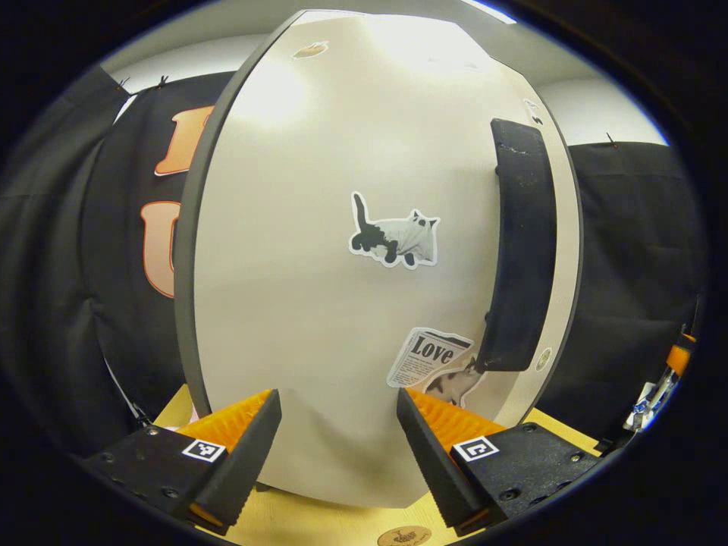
camera to the cat sticker @ (x=395, y=240) distance pls
Use cm.
=> About 14.1 cm.
Point (x=305, y=219) and the cat sticker @ (x=395, y=240): distance? Use cm.
=> About 5.4 cm.
Can you tell how far point (x=455, y=295) is from the camera? Use cm.
=> About 14.8 cm.
Is it more than 30 cm from the camera to point (x=487, y=144)?
=> No.
Estimate how far point (x=455, y=295) lies from point (x=472, y=220) in the physical scene. Use cm.
=> About 5.7 cm.
Point (x=430, y=224) and point (x=324, y=298): distance? Use cm.
=> About 8.2 cm.
Tell me the distance from the viewpoint to point (x=472, y=220). Use cm.
=> About 14.6 cm.
How much distance separates the camera from point (x=430, y=224)? Use cm.
=> About 14.3 cm.
